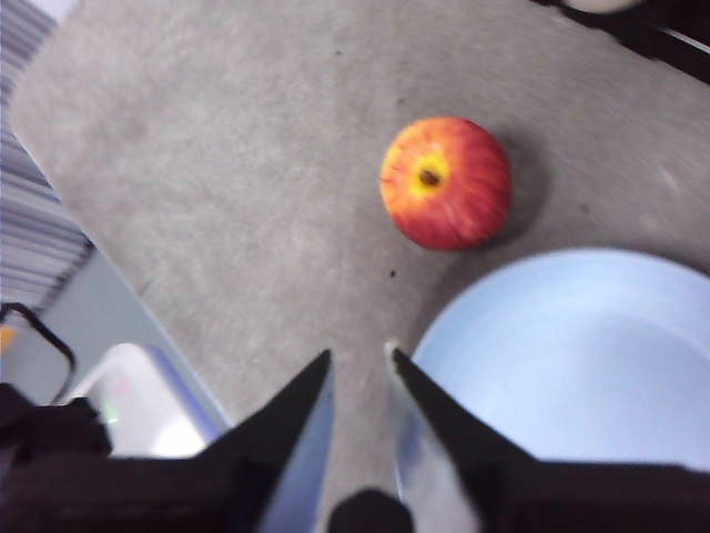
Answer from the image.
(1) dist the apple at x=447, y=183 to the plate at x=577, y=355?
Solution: Taking depth into account, the apple at x=447, y=183 and the plate at x=577, y=355 are 0.117m apart.
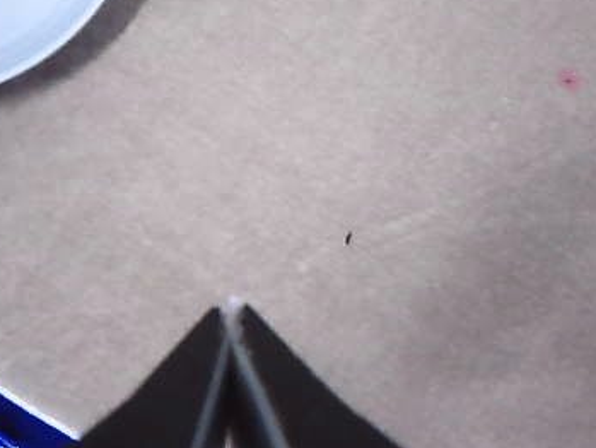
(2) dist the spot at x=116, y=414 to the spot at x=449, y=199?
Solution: Taking depth into account, the spot at x=116, y=414 and the spot at x=449, y=199 are 0.280m apart.
